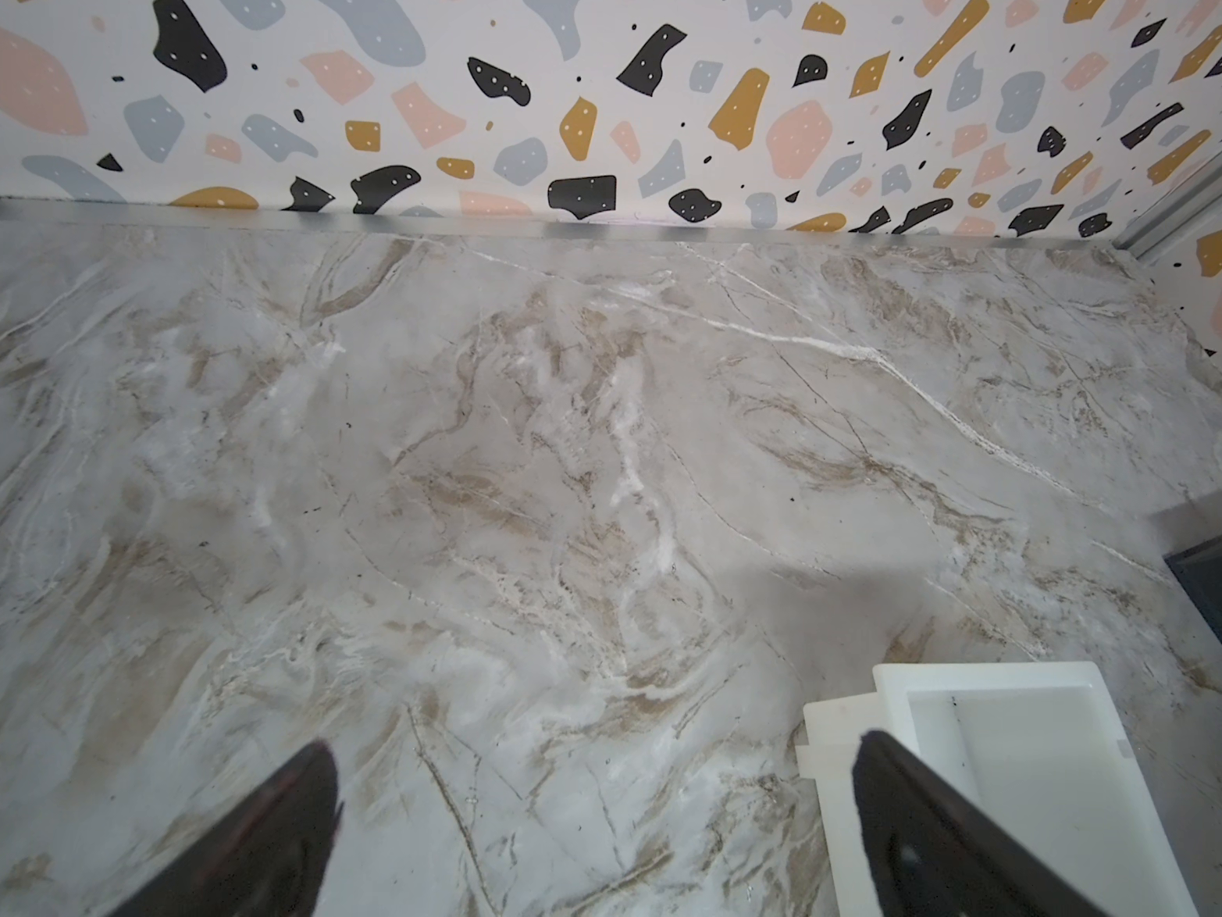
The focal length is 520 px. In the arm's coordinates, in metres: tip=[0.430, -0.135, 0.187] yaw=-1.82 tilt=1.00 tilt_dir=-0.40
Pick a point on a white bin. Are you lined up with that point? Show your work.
White bin: at (1017, 729)
Spot straight below the gripper: (513, 765)
Error right in the picture ~ 0.252 m
Error up in the picture ~ 0.014 m
Picture right, in the arm's axes = (cos(yaw), sin(yaw)) = (cos(-1.82), sin(-1.82)) = (-0.247, -0.969)
Picture up, in the arm's axes = (-sin(yaw), cos(yaw)) = (0.969, -0.247)
Move = error right * picture right + error up * picture up = 0.252 * (-0.247, -0.969) + 0.014 * (0.969, -0.247) = (-0.049, -0.248) m
New position = tip + move = (0.430, -0.135) + (-0.049, -0.248) = (0.381, -0.383) m
Distance to move = sqrt((-0.049)**2 + (-0.248)**2) = 0.253 m
Lined up (within 0.02 m)? 0.253 >= 0.02, so no
